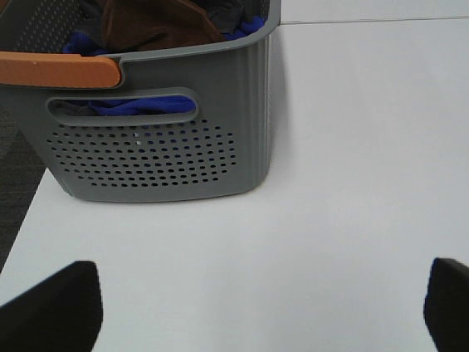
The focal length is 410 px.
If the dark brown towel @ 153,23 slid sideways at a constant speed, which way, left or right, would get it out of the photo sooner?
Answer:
Left.
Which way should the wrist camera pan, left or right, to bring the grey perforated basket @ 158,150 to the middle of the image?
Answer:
Left.
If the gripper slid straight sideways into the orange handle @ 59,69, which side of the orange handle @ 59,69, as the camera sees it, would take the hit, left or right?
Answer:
Right.
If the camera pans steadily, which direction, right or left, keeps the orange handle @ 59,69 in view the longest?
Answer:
Left.
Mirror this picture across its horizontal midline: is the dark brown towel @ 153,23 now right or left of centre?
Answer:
Left.
